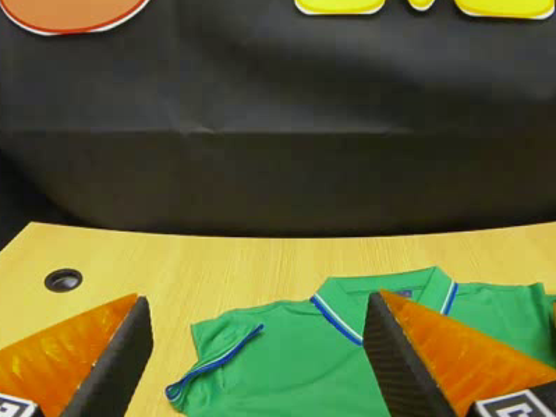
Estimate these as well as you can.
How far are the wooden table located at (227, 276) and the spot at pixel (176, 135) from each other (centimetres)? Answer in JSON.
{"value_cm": 22.3}

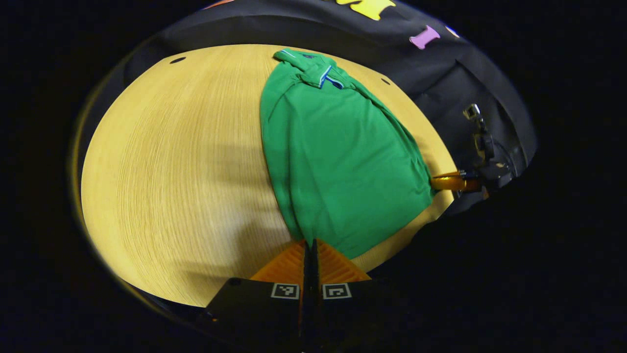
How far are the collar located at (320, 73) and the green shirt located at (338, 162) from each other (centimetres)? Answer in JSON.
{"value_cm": 24.7}

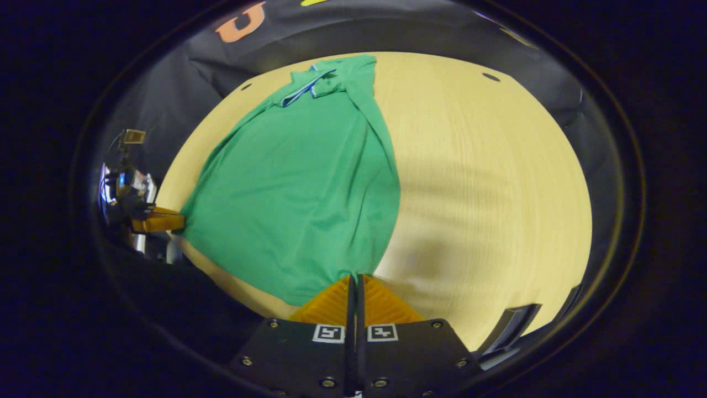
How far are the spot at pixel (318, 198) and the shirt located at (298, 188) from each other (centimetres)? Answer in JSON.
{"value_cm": 3.0}

